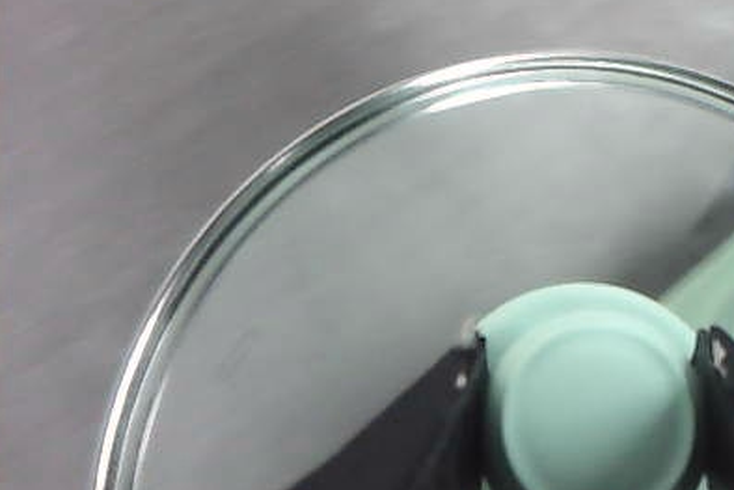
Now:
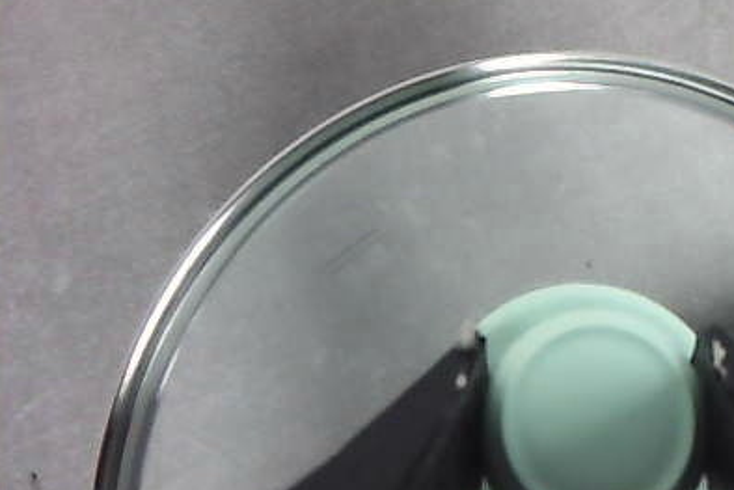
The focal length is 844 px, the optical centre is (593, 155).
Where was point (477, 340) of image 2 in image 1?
on the gripper
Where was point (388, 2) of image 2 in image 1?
[53, 135]
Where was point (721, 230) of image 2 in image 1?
[446, 285]
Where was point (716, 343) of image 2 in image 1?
on the gripper
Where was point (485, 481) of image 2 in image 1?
on the gripper
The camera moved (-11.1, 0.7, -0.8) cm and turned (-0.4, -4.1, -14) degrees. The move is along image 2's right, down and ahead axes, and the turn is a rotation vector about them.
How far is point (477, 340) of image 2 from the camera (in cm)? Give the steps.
Same point in image 1: it moves with the camera, so can't triangulate
Depth: about 11.6 cm
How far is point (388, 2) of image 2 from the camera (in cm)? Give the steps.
Same point in image 1: (53, 135)
Lens distortion: small
Without the rotation = (53, 135) rotated by (0.4, 4.1, 14) degrees = (154, 12)
Disparity in x = 154 - 388 = -234 px
Pixels from centre = 154 - 593 = -439 px
Depth = (focal length * move right - pixels from centre * move ahead) / disparity = (844 * (-11.1) - (-439) * (-0.8)) / (-234) = (-9368.4 - 351.2) / (-234) = -9719.6 / (-234) = 41.5 cm
